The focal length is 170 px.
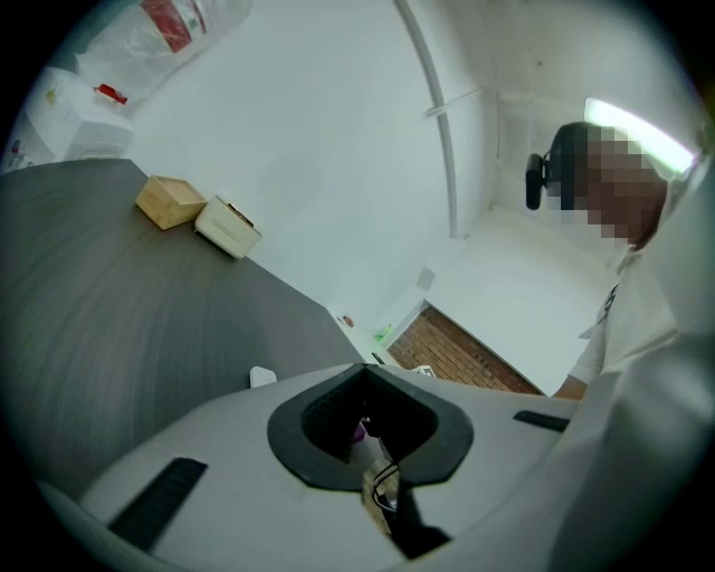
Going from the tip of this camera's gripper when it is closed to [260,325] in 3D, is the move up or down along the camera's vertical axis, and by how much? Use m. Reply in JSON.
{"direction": "down", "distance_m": 0.054}

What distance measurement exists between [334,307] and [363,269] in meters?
0.34

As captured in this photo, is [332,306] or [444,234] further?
[444,234]

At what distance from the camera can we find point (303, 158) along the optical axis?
57.5 cm

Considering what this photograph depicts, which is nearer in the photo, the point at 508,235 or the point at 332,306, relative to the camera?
the point at 332,306

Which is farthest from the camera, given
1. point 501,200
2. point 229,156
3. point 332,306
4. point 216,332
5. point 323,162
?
point 501,200

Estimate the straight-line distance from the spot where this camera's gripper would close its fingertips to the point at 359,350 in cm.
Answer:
87.9

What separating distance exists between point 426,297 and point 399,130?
4.982 ft

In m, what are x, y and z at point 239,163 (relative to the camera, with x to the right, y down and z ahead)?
(-0.435, -0.436, 0.456)

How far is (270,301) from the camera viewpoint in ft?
1.77

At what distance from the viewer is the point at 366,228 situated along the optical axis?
3.177 ft

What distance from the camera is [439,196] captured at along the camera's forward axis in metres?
1.20

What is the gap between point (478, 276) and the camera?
160.1cm

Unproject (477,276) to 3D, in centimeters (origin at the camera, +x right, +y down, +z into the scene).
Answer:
(127.3, -7.9, 160.6)

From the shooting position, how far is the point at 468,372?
1368 mm

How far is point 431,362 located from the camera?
1.56m

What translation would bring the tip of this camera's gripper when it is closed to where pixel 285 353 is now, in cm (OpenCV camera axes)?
(-19.1, 11.9, 26.9)

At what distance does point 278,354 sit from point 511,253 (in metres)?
2.31

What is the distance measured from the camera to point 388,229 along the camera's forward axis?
107.4 centimetres

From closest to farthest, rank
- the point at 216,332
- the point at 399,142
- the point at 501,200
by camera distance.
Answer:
the point at 216,332 → the point at 399,142 → the point at 501,200

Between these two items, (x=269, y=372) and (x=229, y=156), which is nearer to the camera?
(x=269, y=372)

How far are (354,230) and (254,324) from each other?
0.72 metres

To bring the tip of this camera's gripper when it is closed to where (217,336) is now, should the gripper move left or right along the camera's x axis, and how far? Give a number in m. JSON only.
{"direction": "left", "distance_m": 0.263}

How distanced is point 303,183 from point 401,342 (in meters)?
1.72

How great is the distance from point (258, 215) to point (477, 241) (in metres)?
2.18

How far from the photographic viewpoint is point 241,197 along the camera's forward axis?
1.726 ft

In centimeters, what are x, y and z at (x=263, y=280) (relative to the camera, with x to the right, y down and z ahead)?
(-38.4, -1.1, 61.6)
